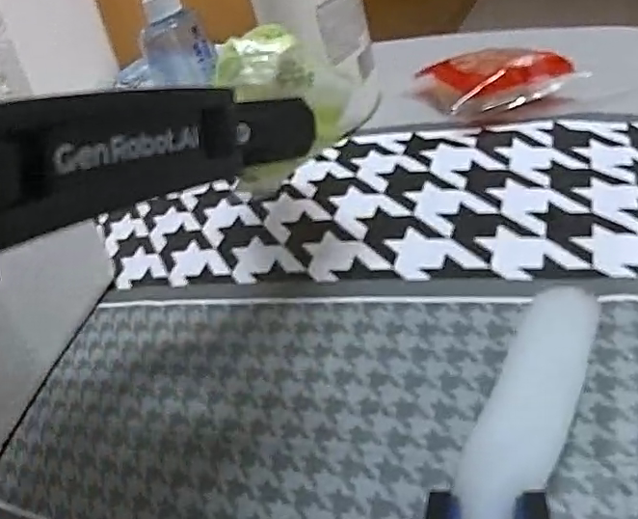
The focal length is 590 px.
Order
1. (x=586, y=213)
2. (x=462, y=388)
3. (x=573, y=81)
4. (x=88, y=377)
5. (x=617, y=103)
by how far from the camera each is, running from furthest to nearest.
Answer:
(x=573, y=81) > (x=617, y=103) > (x=88, y=377) > (x=586, y=213) > (x=462, y=388)

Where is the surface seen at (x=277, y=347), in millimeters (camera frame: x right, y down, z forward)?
(-15, 30, 206)

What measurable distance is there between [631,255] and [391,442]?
0.11 meters

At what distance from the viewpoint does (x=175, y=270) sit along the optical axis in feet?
0.89

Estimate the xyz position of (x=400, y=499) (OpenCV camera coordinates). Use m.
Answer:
(0.020, 0.062, 0.144)

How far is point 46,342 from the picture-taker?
9.59 inches

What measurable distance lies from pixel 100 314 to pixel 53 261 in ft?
0.11

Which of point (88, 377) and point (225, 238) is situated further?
point (225, 238)

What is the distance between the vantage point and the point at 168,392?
0.21 meters

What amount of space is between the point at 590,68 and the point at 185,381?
0.921 feet

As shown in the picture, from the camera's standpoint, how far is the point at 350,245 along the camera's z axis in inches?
9.45

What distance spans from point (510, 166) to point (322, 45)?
11.6cm

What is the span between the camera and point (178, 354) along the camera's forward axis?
8.73 inches

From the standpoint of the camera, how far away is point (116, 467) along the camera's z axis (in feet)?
0.61

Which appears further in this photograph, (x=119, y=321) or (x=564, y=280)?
(x=119, y=321)

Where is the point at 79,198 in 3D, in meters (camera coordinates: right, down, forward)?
(-0.033, -0.009, 0.075)

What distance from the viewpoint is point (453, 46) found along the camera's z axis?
15.75 inches

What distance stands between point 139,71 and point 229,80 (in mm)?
1540

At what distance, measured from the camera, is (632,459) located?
0.417 feet

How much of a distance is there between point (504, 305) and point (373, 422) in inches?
2.33

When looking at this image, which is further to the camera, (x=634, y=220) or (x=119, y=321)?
(x=119, y=321)

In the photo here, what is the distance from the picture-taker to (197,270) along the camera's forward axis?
264 mm

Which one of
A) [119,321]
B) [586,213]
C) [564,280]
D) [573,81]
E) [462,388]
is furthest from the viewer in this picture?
[573,81]
